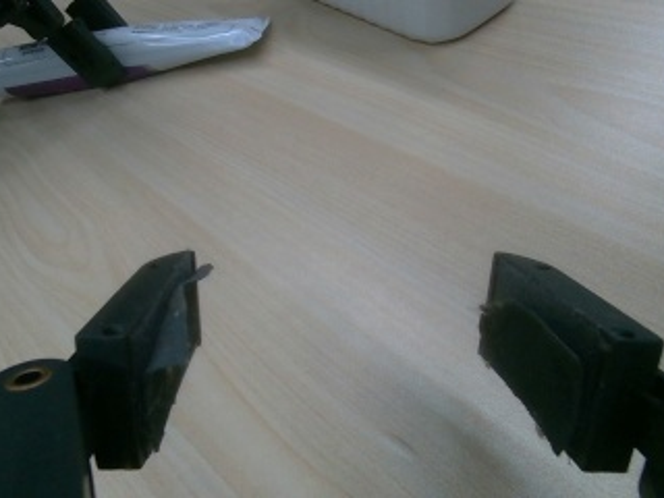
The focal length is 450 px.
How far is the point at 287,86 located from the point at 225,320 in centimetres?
14.0

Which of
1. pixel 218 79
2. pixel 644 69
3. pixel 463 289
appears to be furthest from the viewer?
pixel 218 79

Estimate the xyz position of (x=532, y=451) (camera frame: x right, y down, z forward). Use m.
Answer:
(0.055, 0.056, 0.129)

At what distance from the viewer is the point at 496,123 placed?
20.1 cm

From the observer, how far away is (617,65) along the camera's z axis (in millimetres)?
208

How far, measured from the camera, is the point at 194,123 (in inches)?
9.54

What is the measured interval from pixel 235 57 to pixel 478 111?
0.494 feet

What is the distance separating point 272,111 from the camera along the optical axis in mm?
235

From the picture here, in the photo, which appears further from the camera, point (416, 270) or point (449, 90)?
point (449, 90)

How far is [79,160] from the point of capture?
0.794 feet

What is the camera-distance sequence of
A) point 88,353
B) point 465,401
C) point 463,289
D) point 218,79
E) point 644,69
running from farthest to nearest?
point 218,79
point 644,69
point 463,289
point 465,401
point 88,353

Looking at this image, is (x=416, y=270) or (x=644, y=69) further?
(x=644, y=69)

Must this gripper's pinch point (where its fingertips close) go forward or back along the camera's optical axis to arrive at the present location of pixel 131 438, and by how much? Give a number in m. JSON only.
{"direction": "back", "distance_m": 0.045}

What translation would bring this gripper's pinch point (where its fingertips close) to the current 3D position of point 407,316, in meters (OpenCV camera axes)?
(0.025, 0.017, 0.045)

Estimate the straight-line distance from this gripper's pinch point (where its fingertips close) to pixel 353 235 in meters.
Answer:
0.070

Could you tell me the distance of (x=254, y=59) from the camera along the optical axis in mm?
267

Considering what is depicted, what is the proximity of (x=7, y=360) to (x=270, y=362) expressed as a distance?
0.113 meters

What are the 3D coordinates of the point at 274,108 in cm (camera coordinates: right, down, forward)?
(-3.0, -7.4, 23.6)

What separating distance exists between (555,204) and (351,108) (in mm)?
104

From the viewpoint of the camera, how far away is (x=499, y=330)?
0.098 m

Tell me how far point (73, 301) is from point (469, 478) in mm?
166

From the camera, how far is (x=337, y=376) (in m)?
0.150

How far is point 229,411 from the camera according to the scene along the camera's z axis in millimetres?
149

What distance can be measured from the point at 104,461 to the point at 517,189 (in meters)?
0.165

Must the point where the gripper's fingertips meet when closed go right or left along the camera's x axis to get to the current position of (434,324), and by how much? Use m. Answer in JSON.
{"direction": "right", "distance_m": 0.033}

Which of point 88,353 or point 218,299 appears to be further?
point 218,299

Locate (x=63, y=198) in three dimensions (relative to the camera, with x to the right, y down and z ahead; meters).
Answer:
(-0.142, -0.027, 0.227)
